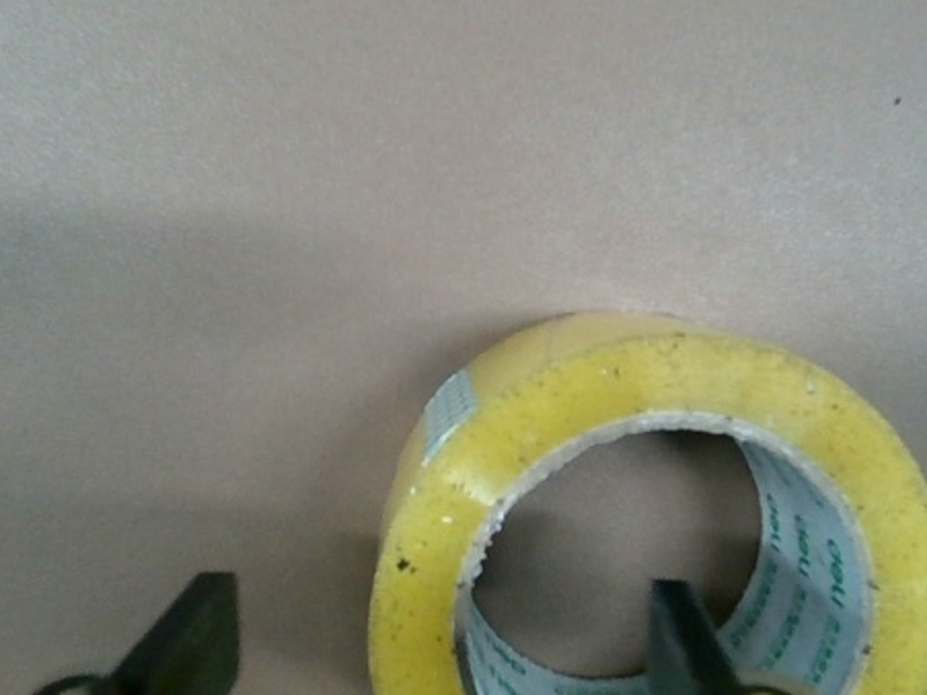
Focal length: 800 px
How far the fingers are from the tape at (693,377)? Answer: 2.9 inches
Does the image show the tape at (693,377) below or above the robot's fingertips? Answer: above
